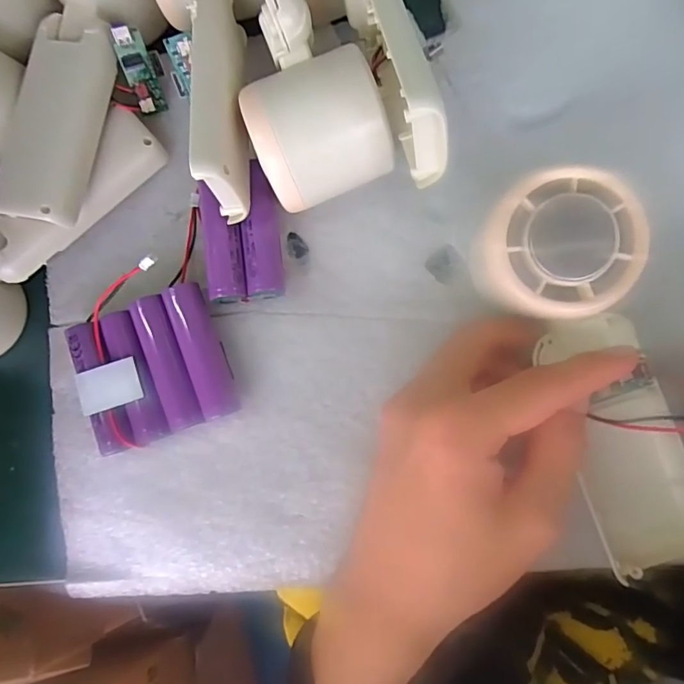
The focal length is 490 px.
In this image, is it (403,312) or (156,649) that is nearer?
(403,312)

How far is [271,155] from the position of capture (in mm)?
201

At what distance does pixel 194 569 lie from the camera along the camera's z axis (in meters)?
0.246

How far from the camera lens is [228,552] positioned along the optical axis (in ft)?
0.793

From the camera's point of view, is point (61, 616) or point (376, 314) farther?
point (61, 616)

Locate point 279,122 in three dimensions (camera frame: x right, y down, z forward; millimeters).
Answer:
(-25, -87, 195)

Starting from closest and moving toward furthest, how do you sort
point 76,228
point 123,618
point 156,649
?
point 76,228 → point 123,618 → point 156,649

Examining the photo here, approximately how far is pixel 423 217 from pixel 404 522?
0.141m

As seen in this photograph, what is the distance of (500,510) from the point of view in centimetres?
16.5

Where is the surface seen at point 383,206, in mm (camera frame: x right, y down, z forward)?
(21, -67, 242)

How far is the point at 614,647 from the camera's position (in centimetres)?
25.2

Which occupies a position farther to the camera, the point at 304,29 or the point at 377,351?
the point at 377,351

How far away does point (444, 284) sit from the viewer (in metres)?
0.238

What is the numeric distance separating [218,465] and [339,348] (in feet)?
0.279

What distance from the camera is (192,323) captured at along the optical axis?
23.3cm

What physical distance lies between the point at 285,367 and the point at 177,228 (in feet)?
0.313

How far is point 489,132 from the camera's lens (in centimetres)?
23.7

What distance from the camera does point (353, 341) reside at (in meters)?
0.240

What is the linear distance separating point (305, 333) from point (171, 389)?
7.0cm

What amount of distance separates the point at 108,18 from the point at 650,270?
292 millimetres

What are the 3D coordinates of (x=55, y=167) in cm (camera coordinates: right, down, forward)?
(-13.4, -8.2, 23.0)

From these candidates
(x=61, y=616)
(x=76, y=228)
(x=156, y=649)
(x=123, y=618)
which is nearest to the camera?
(x=76, y=228)

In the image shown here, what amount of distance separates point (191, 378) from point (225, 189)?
0.090 m
